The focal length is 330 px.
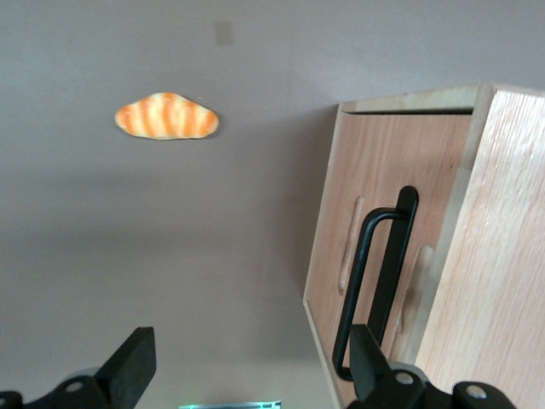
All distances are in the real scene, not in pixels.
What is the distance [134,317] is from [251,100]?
41.0cm

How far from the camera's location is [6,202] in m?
0.492

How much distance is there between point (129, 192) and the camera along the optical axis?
0.505 m

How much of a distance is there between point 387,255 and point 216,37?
1.218 ft

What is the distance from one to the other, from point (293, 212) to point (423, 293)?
0.321m

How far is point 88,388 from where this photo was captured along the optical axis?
0.100 metres

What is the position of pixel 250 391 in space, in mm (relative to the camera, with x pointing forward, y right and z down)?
(627, -47, 347)

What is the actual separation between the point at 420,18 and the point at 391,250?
379mm

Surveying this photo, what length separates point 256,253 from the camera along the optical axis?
551 millimetres

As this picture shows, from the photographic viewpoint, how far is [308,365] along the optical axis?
622 millimetres

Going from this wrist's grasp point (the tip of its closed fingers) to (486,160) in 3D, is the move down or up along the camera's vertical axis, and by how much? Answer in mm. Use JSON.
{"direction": "up", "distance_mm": 81}

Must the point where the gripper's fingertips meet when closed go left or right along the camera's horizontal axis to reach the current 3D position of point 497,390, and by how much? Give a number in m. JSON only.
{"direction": "right", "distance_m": 0.075}

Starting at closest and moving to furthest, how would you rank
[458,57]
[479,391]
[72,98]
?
[479,391] → [72,98] → [458,57]

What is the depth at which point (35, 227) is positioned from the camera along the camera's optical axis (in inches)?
19.94

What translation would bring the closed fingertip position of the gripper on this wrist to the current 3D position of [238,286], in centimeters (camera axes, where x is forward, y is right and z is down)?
(40.1, -5.1, 7.9)

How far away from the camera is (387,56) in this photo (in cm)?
48.5

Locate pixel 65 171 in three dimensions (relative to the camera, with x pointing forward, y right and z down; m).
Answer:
(0.488, -0.312, -0.056)

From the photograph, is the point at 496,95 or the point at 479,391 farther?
the point at 496,95

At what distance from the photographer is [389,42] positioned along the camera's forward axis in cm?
48.0

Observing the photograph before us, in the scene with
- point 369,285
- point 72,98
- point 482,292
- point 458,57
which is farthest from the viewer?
point 458,57

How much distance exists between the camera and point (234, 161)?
50.6cm

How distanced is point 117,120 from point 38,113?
0.120 m

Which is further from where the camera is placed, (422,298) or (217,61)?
(217,61)

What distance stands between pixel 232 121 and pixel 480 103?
356mm

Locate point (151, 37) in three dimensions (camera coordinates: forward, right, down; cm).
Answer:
(45.0, -17.0, -23.6)

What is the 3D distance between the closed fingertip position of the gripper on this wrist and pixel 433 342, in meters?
0.141

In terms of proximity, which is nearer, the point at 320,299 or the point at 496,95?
the point at 496,95
